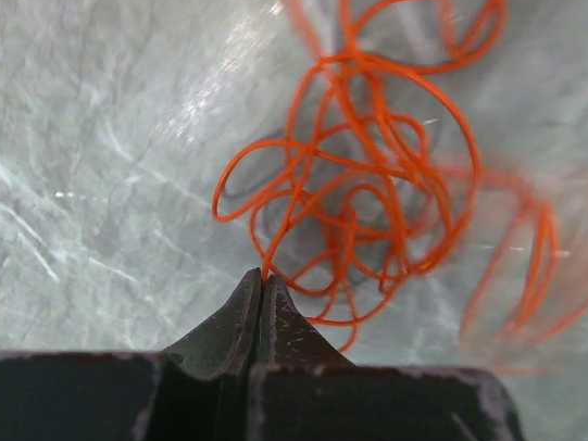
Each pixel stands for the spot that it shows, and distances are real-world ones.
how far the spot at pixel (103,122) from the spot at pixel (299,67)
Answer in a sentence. The distance separating the spot at pixel (103,122) and the spot at pixel (299,67) is roughly 6.8 centimeters.
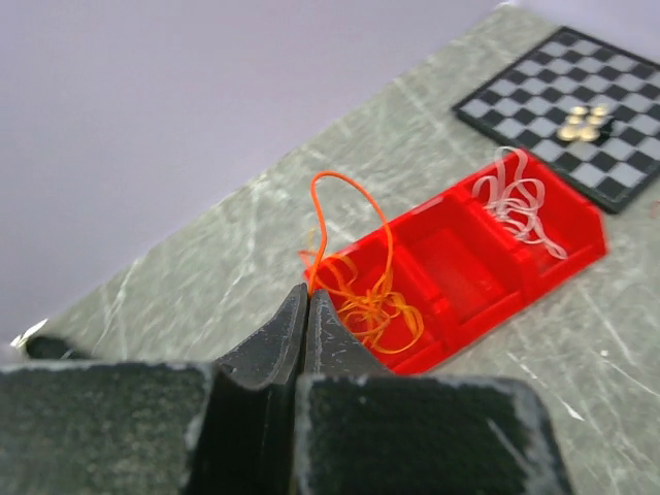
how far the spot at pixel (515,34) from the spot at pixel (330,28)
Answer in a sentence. The distance separating the spot at pixel (515,34) and the spot at pixel (330,28) is roughly 42.6 centimeters.
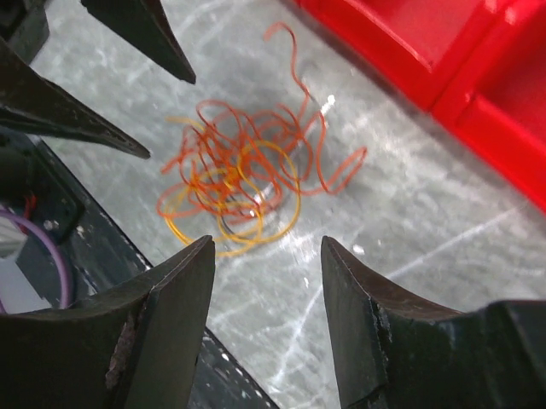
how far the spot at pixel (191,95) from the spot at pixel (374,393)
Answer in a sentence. The distance separating the spot at pixel (191,95) and the spot at pixel (374,393) is roughly 29.4 centimeters.
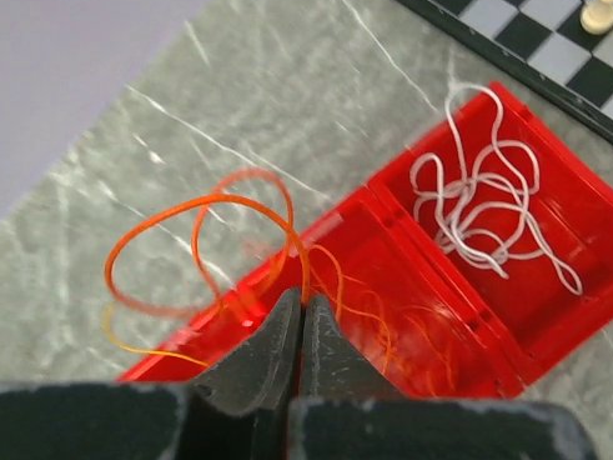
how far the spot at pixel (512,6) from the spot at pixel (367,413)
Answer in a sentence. The distance separating the spot at pixel (512,6) and the spot at pixel (367,413) is roughly 47.1 centimeters.
